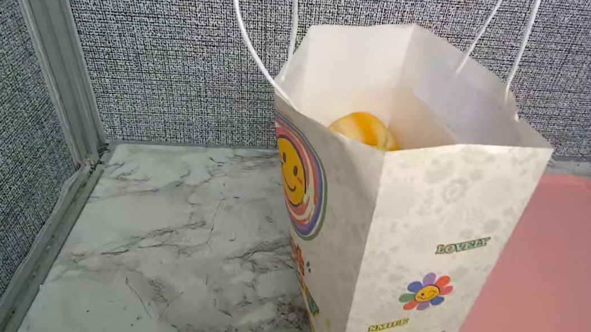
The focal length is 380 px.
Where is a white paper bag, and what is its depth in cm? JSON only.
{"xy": [429, 249], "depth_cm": 25.8}
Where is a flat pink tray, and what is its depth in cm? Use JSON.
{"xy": [577, 273], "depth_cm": 50.4}
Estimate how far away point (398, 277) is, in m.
0.267
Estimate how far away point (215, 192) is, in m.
0.550
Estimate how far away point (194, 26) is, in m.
0.556
